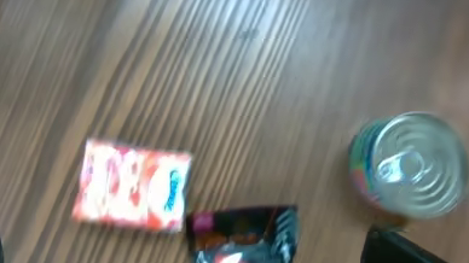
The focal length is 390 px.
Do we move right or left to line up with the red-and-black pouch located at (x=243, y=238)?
right
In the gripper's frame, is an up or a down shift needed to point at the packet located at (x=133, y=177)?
down
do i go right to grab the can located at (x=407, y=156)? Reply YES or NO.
YES
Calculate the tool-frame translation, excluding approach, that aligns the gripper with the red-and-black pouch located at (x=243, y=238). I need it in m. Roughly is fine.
right by 0.04 m, down by 0.13 m
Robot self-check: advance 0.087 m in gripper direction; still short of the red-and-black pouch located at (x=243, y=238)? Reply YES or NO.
YES
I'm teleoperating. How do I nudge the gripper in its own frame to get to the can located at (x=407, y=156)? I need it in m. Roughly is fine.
right by 0.16 m, down by 0.08 m, forward by 0.17 m
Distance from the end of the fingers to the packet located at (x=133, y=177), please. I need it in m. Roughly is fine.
0.17 m
